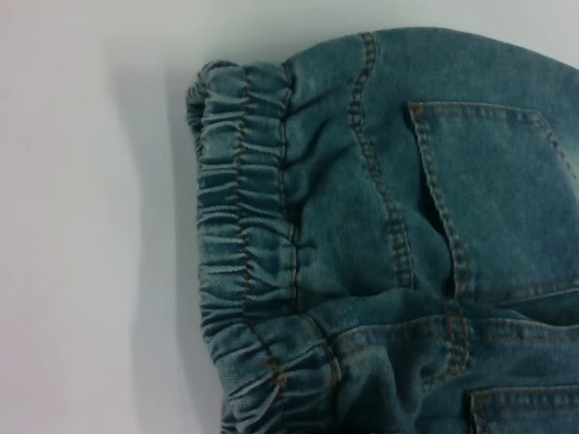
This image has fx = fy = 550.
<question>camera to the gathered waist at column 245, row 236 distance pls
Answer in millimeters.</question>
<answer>roughly 228 mm</answer>
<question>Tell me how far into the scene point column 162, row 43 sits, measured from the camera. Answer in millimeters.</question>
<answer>roughly 246 mm</answer>
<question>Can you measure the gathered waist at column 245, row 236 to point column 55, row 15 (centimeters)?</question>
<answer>roughly 12 cm</answer>
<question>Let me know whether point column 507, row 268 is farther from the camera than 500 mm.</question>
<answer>no</answer>
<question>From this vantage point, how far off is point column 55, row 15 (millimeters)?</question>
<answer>roughly 228 mm</answer>
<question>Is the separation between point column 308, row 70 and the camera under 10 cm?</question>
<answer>no</answer>
